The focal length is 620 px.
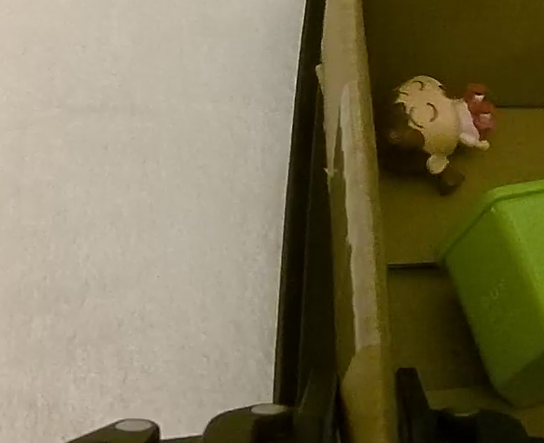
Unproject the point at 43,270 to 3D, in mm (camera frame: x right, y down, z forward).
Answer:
(-91, 19, 235)

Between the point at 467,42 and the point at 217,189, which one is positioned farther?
the point at 217,189

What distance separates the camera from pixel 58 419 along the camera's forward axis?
0.208 meters

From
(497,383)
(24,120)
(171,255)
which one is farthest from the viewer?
(24,120)

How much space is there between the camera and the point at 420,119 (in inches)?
8.07

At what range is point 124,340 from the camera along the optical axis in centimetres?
21.9

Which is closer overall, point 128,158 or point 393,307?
point 393,307

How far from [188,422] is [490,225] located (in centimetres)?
11.8

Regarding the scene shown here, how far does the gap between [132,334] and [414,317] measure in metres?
0.100

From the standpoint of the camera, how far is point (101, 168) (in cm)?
25.3

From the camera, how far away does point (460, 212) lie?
0.710ft

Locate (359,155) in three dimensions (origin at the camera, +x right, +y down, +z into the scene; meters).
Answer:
(0.017, -0.013, 0.122)

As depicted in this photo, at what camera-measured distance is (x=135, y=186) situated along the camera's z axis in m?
0.247

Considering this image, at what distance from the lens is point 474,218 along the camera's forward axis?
173 millimetres

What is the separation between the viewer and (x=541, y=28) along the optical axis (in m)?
0.198

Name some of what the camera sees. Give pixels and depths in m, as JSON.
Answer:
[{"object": "small doll figurine", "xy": [434, 133], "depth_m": 0.205}, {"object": "green rectangular tin", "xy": [542, 287], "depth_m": 0.152}, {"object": "open brown cardboard box", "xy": [367, 262], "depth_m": 0.112}, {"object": "white bed sheet", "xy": [1, 95], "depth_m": 0.278}]

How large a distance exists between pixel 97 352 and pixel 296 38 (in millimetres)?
158

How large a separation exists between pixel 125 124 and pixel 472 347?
0.550ft
